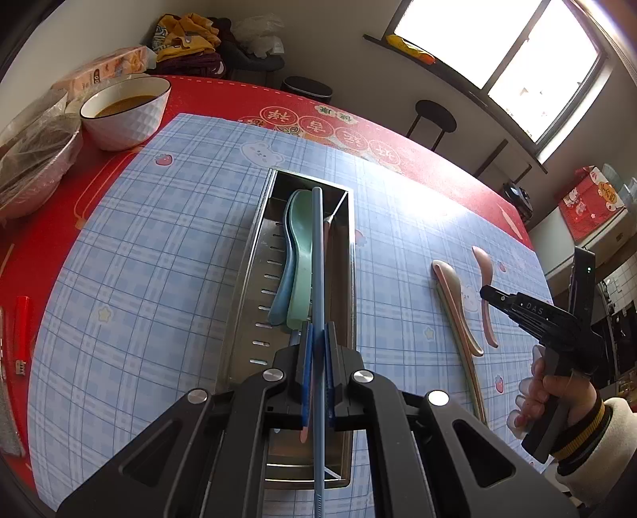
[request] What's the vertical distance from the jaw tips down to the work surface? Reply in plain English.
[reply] I'd estimate 8.2 cm.
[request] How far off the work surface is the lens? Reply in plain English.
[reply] The camera is at 20.5 cm.
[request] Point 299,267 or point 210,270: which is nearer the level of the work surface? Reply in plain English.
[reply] It's point 210,270.
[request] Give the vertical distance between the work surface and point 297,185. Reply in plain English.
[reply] It's 2.8 cm up.
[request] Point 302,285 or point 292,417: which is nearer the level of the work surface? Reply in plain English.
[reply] Point 302,285 is lower.
